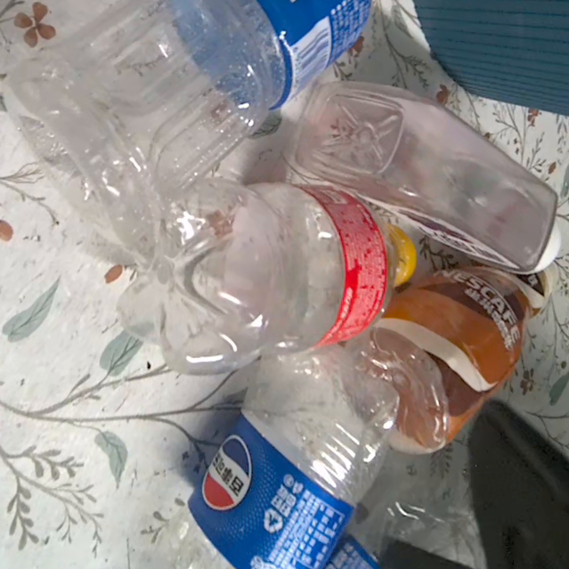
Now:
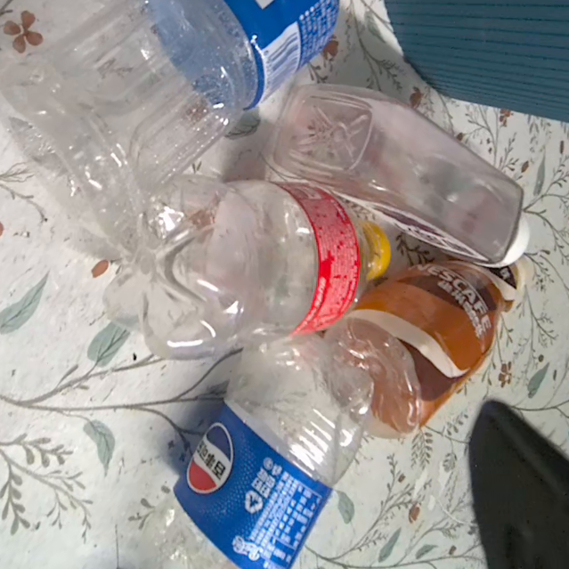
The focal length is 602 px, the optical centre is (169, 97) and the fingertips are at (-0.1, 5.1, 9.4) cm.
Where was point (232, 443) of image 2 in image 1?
[251, 459]
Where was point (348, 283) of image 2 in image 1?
[375, 293]
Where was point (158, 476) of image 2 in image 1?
[171, 489]
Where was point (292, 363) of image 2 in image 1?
[311, 372]
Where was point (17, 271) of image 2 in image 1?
[27, 276]
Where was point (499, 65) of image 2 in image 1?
[532, 63]
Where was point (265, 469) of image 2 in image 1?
[286, 487]
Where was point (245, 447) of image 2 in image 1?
[264, 463]
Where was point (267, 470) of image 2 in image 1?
[288, 488]
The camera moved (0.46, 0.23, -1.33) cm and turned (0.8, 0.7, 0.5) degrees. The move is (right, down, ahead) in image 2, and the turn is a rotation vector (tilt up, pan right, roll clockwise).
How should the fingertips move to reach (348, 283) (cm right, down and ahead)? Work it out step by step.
In image 1: (375, 293)
Lens distortion: small
Corrected for the turn = (375, 293) rotated by (-0.8, -0.7, -0.5) degrees = (369, 300)
Shift in x = 369 − 348 = 21 px
Pixels from centre = 369 − 169 = 200 px
Depth = (focal length × move right − pixels from centre × move ahead) ÷ shift = (602 × 0.46 − 200 × (-1.33)) ÷ 21 = (276.92 − (-266)) ÷ 21 = 542.92 ÷ 21 = 25.9 cm
Right of the camera ≈ 7.7 cm
Down from the camera ≈ 7.5 cm
Offset = (right, down, depth) − fingertips = (7.7, 7.5, 25.9) − (-0.1, 5.1, 9.4) = (7.8, 2.4, 16.5) cm
Is that point where the fingertips would close? no
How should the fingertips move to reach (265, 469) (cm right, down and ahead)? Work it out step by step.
In image 1: (286, 487)
Lens distortion: small
Corrected for the turn = (286, 487) rotated by (-0.8, -0.7, -0.5) degrees = (283, 497)
Shift in y = 497 − 469 = 28 px
Pixels from centre = 497 − 97 = 400 px
Depth = (focal length × move down − pixels from centre × move ahead) ÷ shift = (602 × 0.23 − 400 × (-1.33)) ÷ 28 = (138.46 − (-532)) ÷ 28 = 670.46 ÷ 28 = 23.9 cm
Right of the camera ≈ 3.8 cm
Down from the camera ≈ 13.8 cm
Offset = (right, down, depth) − fingertips = (3.8, 13.8, 23.9) − (-0.1, 5.1, 9.4) = (3.9, 8.7, 14.5) cm
Is that point where the fingertips would close? no
